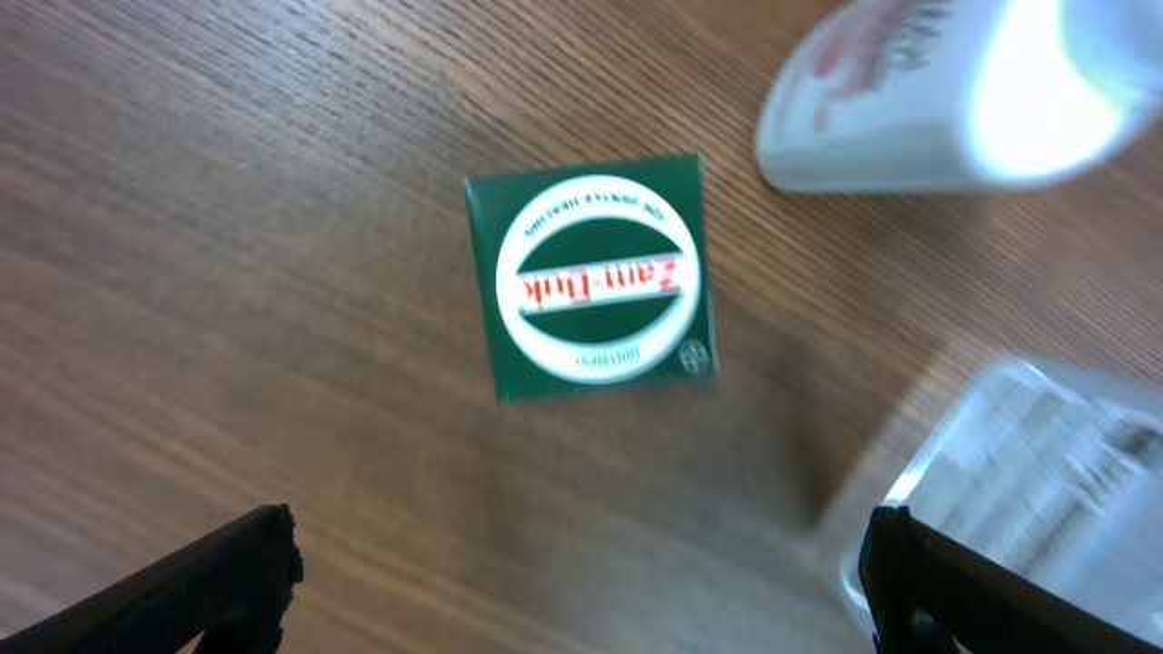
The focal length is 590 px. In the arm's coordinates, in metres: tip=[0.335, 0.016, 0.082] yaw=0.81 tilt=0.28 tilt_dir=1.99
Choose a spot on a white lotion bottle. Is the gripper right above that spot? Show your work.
White lotion bottle: pixel (942, 93)
Going straight down, the gripper lands at: (552, 395)
Error right in the picture ≈ 0.061 m
Error up in the picture ≈ 0.072 m
Picture right, in the arm's axes = (cos(yaw), sin(yaw)) = (cos(0.81), sin(0.81)) = (0.689, 0.724)
Picture up, in the arm's axes = (-sin(yaw), cos(yaw)) = (-0.724, 0.689)
Move = error right × picture right + error up × picture up = 0.061 × (0.689, 0.724) + 0.072 × (-0.724, 0.689) = (-0.010, 0.094) m
Goal = tip + move = (0.335, 0.016) + (-0.010, 0.094) = (0.325, 0.110) m
Length of the move = √((-0.010)² + 0.094²) = 0.095 m
Lined up (within 0.02 m)? 0.095 ≥ 0.02, so no
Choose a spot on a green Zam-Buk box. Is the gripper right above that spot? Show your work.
Green Zam-Buk box: pixel (587, 233)
Going straight down, the gripper lands at: (552, 395)
Error right in the picture ≈ 0.010 m
Error up in the picture ≈ 0.046 m
Picture right, in the arm's axes = (cos(yaw), sin(yaw)) = (cos(0.81), sin(0.81)) = (0.689, 0.724)
Picture up, in the arm's axes = (-sin(yaw), cos(yaw)) = (-0.724, 0.689)
Move = error right × picture right + error up × picture up = 0.010 × (0.689, 0.724) + 0.046 × (-0.724, 0.689) = (-0.026, 0.039) m
Goal = tip + move = (0.335, 0.016) + (-0.026, 0.039) = (0.309, 0.055) m
Length of the move = √((-0.026)² + 0.039²) = 0.047 m
Lined up (within 0.02 m)? 0.047 ≥ 0.02, so no
